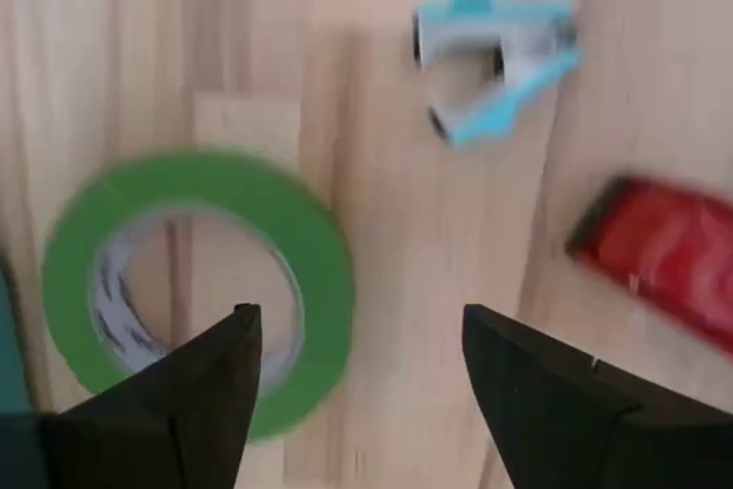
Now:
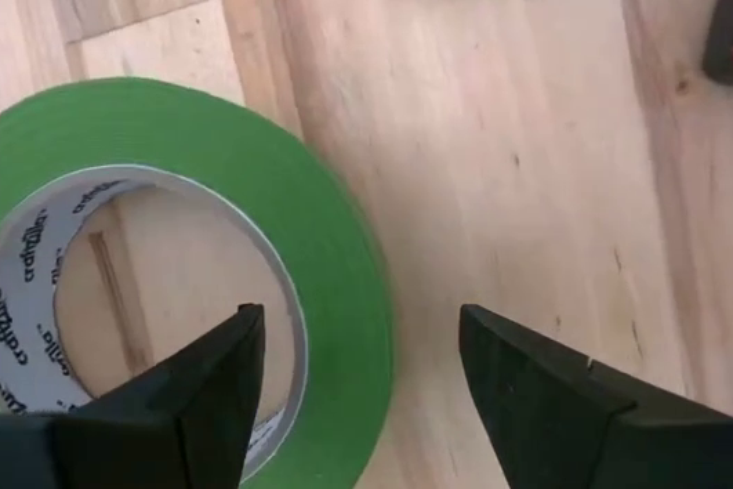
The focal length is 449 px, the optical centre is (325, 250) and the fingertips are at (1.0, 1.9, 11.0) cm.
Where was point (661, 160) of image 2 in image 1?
[527, 291]
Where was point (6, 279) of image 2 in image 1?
[110, 250]
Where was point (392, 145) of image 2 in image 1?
[383, 221]
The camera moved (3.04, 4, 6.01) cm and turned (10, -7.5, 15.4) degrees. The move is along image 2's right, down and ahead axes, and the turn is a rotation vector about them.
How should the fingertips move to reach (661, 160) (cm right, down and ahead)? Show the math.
Match in image 1: (527, 291)
Lens distortion: small
Without the rotation = (527, 291) rotated by (-10, 7.5, -15.4) degrees = (623, 307)
Shift in y = 307 − 160 = 147 px
Pixels from centre = 307 − 250 = 57 px
Depth = (focal length × move down − pixels from centre × move ahead) ÷ shift = (449 × 4 − 57 × 6.01) ÷ 147 = (1796 − 342.57) ÷ 147 = 1453.43 ÷ 147 = 9.9 cm
Right of the camera ≈ 7.6 cm
Down from the camera ≈ -2.0 cm
From the fingertips = (right, down, depth) − fingertips = (7.6, -2.0, 9.9) − (1.0, 1.9, 11.0) = (6.6, -3.9, -1.1) cm
Is that point where the fingertips would close? no
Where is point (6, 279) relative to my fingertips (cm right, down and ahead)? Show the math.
Match in image 1: (110, 250)
Lens distortion: small
Without the rotation = (110, 250) rotated by (-10, 7.5, -15.4) degrees = (191, 375)
Shift in x = 191 − 6 = 185 px
Pixels from centre = 191 − 325 = -134 px
Depth = (focal length × move right − pixels from centre × move ahead) ÷ shift = (449 × 3.04 − (-134) × 6.01) ÷ 185 = (1364.96 − (-805.34)) ÷ 185 = 2170.3 ÷ 185 = 11.7 cm
Right of the camera = (x − centre x) × depth ÷ focal length = (6 − 325) × 11.7 ÷ 449 = -8.3 cm
Down from the camera = (y − centre y) × depth ÷ focal length = (279 − 250) × 11.7 ÷ 449 = 0.8 cm
From the fingertips = (right, down, depth) − fingertips = (-8.3, 0.8, 11.7) − (1.0, 1.9, 11.0) = (-9.3, -1.1, 0.7) cm
Is that point where the fingertips would close? no
